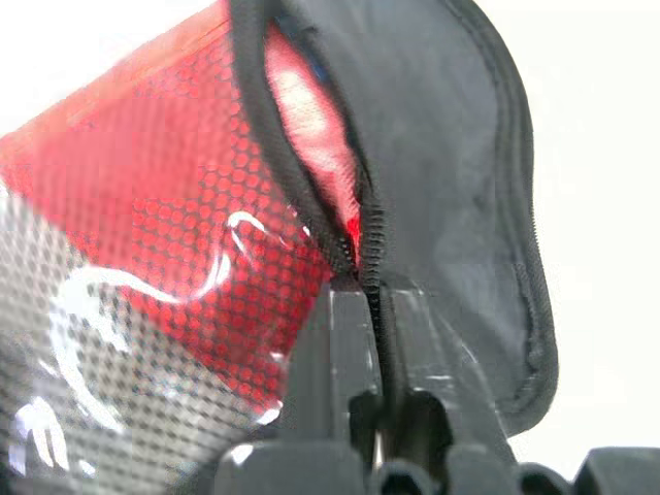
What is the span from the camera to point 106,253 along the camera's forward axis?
135 mm

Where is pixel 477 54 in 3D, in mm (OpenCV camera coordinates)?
(74, -97, 203)

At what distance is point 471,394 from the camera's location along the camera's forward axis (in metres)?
0.06

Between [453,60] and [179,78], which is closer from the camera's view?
[179,78]

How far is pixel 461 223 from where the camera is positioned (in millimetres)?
190

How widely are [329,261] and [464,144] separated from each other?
0.405ft

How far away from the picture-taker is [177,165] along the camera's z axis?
0.433 ft

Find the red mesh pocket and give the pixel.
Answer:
(175, 248)

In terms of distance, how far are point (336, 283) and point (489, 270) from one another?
125 mm

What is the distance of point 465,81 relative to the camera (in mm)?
203

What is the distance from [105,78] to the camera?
0.467ft

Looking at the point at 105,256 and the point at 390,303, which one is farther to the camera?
the point at 105,256

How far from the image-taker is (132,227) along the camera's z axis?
0.14 metres

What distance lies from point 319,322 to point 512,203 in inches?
6.24

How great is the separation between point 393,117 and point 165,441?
15.6cm

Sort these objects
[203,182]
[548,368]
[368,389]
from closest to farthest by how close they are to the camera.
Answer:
[368,389]
[203,182]
[548,368]

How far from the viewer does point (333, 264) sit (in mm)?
107

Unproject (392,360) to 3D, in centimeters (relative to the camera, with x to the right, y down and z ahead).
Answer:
(1.0, 1.9, 6.8)
